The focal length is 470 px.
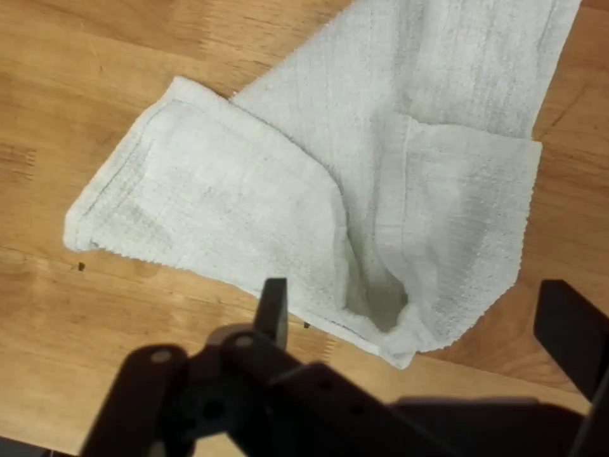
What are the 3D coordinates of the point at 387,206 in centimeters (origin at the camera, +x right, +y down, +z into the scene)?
(4.9, -1.3, 27.1)

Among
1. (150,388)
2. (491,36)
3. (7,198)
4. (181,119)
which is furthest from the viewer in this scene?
(7,198)

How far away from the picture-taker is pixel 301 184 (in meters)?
0.285

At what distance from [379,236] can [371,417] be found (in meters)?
0.201

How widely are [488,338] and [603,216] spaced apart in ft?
0.343

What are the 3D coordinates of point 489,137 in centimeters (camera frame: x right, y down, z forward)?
(9.7, -4.8, 23.9)

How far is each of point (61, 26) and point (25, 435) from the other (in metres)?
0.292

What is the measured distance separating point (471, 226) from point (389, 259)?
0.055 m

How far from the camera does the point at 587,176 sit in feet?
0.898

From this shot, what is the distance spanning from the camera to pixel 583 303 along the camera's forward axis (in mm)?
133

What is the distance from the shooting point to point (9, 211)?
32.5cm

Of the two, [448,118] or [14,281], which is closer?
[448,118]

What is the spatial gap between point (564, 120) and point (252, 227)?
0.647 feet

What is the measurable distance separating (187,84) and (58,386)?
9.32 inches

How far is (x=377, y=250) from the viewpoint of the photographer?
11.13 inches

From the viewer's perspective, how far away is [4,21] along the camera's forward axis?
0.300m

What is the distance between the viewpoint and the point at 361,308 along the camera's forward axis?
0.947 feet

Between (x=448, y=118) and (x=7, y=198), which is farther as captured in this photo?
(x=7, y=198)

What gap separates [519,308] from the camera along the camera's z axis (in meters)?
0.295

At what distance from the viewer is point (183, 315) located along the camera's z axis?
0.323 metres

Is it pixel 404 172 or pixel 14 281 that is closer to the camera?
pixel 404 172

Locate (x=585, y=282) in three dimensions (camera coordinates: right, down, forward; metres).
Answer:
(0.178, 0.034, 0.286)

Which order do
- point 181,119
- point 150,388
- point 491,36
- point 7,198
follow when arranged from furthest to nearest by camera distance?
point 7,198 → point 181,119 → point 491,36 → point 150,388
